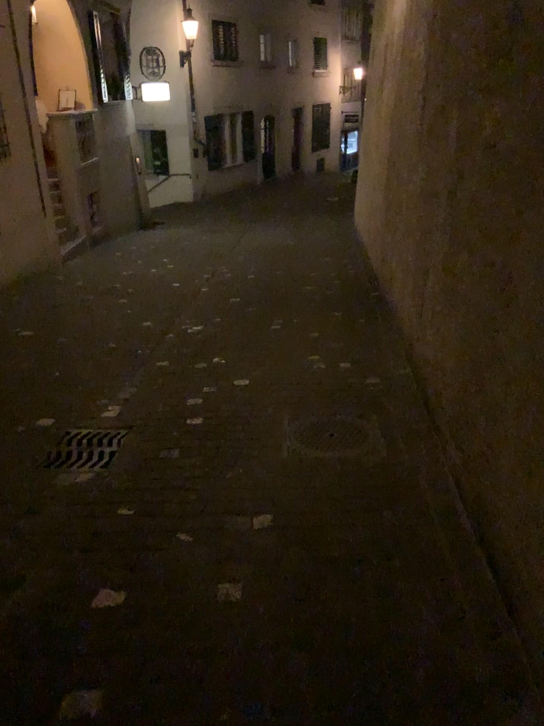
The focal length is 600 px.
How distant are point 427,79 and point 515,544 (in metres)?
2.99

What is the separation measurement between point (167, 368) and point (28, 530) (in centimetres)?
203

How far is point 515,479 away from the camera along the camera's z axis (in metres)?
1.89

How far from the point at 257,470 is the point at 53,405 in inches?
62.6

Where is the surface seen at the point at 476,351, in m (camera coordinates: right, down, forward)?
(0.78, -0.01, 2.30)

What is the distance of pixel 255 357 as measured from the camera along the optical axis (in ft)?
14.8

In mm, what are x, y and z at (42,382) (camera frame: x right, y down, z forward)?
(-1567, 191, 4137)

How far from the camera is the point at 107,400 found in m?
3.86

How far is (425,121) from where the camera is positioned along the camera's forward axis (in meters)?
3.82

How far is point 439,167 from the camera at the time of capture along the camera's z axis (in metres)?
3.23

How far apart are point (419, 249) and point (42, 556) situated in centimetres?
283

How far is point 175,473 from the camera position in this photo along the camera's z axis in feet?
9.52

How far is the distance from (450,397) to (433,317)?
0.67 m

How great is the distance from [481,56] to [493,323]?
1.15 m

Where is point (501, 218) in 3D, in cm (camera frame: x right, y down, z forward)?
(79, -47, 207)

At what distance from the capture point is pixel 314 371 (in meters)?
4.18

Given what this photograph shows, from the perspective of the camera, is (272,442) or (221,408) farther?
(221,408)

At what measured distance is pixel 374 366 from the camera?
421 centimetres

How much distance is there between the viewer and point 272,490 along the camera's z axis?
270cm
